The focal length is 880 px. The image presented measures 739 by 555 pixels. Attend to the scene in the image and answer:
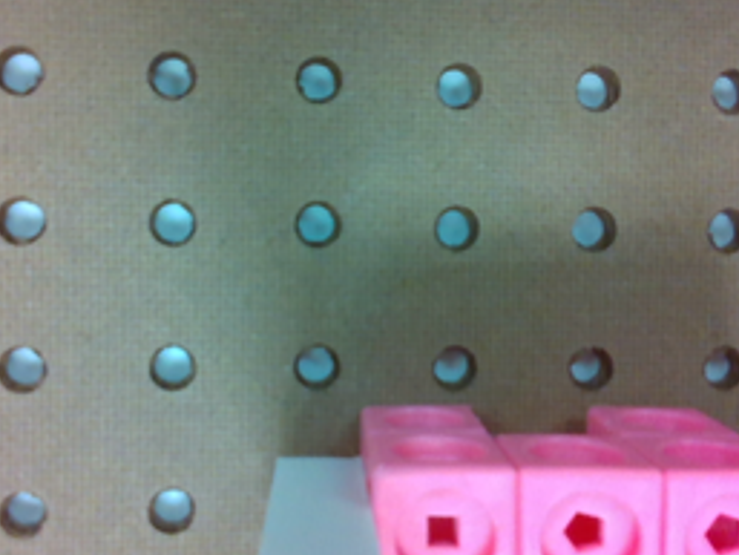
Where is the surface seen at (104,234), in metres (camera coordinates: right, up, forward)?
(-0.046, 0.007, 0.152)

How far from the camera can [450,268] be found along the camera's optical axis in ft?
0.522

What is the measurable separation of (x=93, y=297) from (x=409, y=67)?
0.225 feet

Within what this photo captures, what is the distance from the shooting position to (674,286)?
0.165 m

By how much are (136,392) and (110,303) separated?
16 mm

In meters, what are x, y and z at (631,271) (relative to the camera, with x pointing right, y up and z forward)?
(0.048, 0.001, 0.163)

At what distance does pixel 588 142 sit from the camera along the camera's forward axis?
0.528 ft

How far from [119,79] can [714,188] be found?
0.109 m

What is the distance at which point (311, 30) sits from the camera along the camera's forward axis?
6.04 inches

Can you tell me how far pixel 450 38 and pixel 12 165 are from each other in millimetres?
79

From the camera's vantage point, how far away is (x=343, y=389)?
15.8cm

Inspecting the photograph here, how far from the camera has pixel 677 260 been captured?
0.164 m

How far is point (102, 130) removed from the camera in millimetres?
150

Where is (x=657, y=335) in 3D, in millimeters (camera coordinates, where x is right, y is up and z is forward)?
(53, -11, 165)

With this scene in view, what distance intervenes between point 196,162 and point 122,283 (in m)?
0.025

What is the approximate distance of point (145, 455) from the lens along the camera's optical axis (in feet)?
0.509

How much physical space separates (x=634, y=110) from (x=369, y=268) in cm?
5.6

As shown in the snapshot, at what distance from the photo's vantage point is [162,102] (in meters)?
0.151
